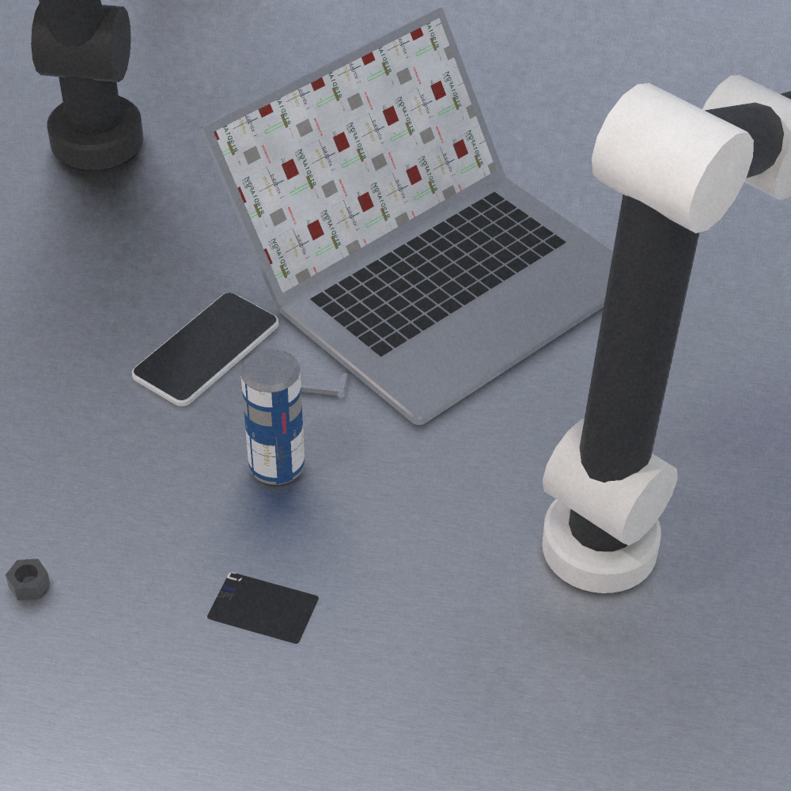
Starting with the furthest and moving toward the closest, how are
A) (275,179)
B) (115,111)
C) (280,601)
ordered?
(115,111)
(275,179)
(280,601)

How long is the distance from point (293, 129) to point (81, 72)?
0.26 m

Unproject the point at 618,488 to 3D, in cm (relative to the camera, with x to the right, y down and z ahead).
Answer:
(18.7, 7.8, 141.3)

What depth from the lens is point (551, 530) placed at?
1499mm

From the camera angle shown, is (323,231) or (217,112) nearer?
(323,231)

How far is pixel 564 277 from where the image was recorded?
1.76m

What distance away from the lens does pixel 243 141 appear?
66.68 inches

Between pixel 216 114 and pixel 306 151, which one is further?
pixel 216 114

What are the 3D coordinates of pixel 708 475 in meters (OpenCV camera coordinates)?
(0.296, 0.076, 1.591)

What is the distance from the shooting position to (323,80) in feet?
5.71

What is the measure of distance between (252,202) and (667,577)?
1.849 ft

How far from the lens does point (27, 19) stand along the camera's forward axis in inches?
82.76

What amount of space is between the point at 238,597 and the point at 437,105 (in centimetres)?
62.2

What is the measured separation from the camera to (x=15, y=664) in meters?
1.44

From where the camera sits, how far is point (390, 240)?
5.906 feet

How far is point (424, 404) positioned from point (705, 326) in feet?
1.04

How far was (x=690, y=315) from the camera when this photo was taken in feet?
5.72
